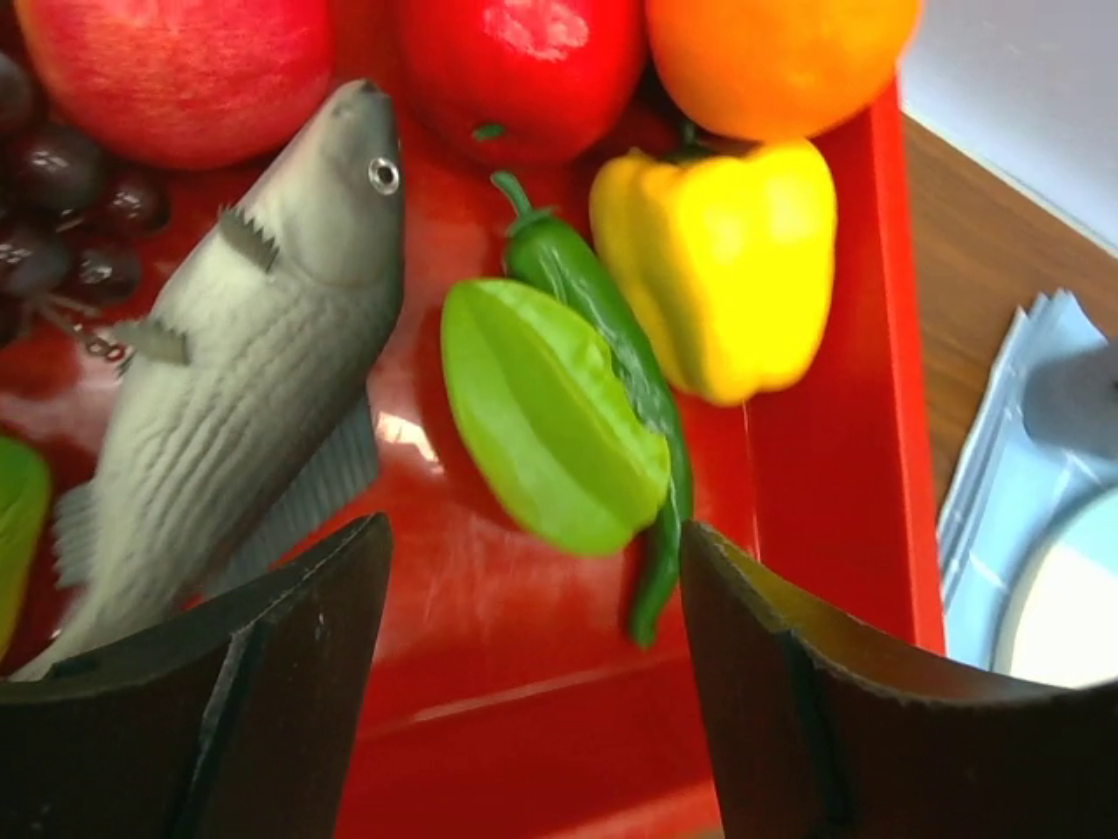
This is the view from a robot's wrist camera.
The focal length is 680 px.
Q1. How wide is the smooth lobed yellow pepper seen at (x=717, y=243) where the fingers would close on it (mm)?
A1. 72 mm.

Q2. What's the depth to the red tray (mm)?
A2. 235 mm.

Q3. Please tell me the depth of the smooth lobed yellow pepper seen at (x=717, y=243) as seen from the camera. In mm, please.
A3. 209 mm.

